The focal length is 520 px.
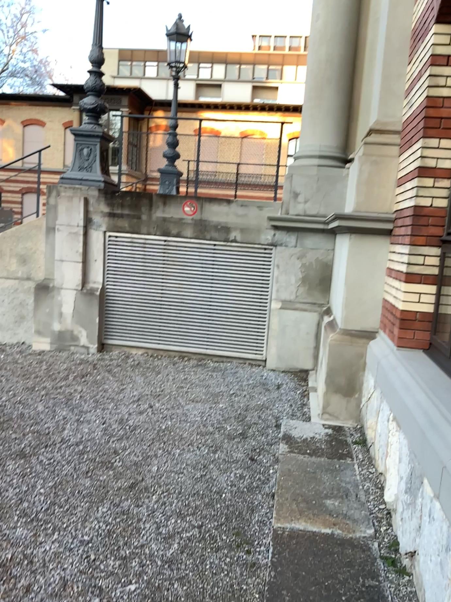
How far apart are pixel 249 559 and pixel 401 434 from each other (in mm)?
1072

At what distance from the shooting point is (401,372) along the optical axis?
341cm

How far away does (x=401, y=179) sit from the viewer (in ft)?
12.8

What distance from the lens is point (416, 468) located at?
2.63 meters

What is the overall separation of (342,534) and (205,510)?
82 cm

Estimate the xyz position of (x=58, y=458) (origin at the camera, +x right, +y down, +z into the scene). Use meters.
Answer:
(-1.21, 1.14, 3.77)

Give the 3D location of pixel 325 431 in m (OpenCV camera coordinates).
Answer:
(0.87, 1.14, 4.57)

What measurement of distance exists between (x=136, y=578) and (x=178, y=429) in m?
1.98

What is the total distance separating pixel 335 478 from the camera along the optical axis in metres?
3.67

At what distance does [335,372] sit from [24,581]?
3143mm

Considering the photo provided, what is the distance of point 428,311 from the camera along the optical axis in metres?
3.76

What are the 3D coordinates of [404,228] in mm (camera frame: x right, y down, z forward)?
(1337, -546, 3908)

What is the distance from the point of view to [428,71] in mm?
3721

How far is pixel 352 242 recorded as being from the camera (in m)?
4.91

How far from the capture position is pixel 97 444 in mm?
4072

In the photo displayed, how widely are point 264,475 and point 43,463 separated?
156 cm

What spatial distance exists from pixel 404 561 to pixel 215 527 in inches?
40.7

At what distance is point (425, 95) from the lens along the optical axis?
375 centimetres
